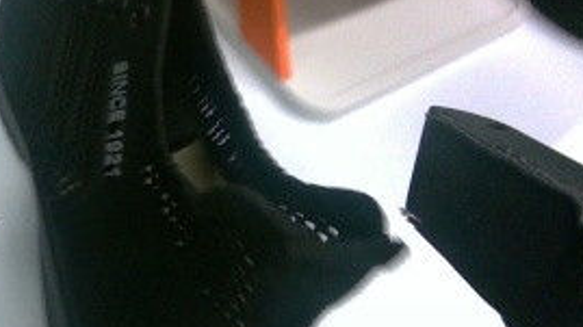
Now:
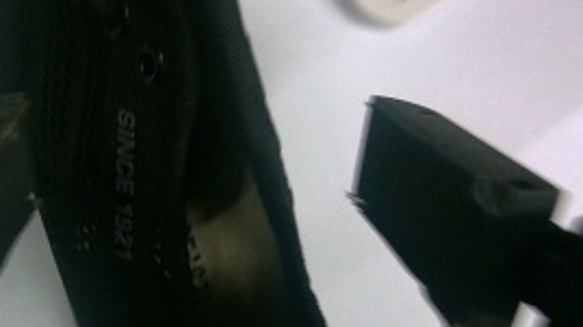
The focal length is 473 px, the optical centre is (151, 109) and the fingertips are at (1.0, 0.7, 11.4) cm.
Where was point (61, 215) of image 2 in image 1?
[47, 175]
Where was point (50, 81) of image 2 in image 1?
[64, 71]
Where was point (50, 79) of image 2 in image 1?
[64, 70]
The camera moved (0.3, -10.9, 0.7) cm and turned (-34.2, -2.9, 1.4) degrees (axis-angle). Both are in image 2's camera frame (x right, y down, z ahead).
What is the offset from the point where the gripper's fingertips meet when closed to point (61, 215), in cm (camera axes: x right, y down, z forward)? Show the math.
Match in image 1: (47, 175)
Lens distortion: small
With the camera's turn undone = (47, 175) rotated by (34.2, 2.9, -1.4) degrees = (61, -121)
Disparity in y = -121 - 215 = -336 px
Pixels from centre = -121 - 109 = -230 px
Depth = (focal length * move down - pixels from centre * move ahead) / disparity = (473 * (-10.9) - (-230) * 0.7) / (-336) = (-5155.7 - (-161)) / (-336) = -4994.7 / (-336) = 14.9 cm
Right of the camera = (x - centre x) * depth / focal length = (61 - 151) * 14.9 / 473 = -2.8 cm
Down from the camera = (y - centre y) * depth / focal length = (215 - 109) * 14.9 / 473 = 3.3 cm
From the fingertips = (right, down, depth) - fingertips = (-2.8, 3.3, 14.9) - (1.0, 0.7, 11.4) = (-3.8, 2.6, 3.5) cm
Between the fingers? no
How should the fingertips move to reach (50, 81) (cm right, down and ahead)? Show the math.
Match in image 1: (64, 71)
Lens distortion: small
With the camera's turn undone = (64, 71) rotated by (34.2, 2.9, -1.4) degrees = (64, -266)
Disparity in y = -266 - 81 = -347 px
Pixels from centre = -266 - 109 = -375 px
Depth = (focal length * move down - pixels from centre * move ahead) / disparity = (473 * (-10.9) - (-375) * 0.7) / (-347) = (-5155.7 - (-262.5)) / (-347) = -4893.2 / (-347) = 14.1 cm
Right of the camera = (x - centre x) * depth / focal length = (50 - 151) * 14.1 / 473 = -3.0 cm
Down from the camera = (y - centre y) * depth / focal length = (81 - 109) * 14.1 / 473 = -0.8 cm
From the fingertips = (right, down, depth) - fingertips = (-3.0, -0.8, 14.1) - (1.0, 0.7, 11.4) = (-4.0, -1.5, 2.7) cm
Between the fingers? no
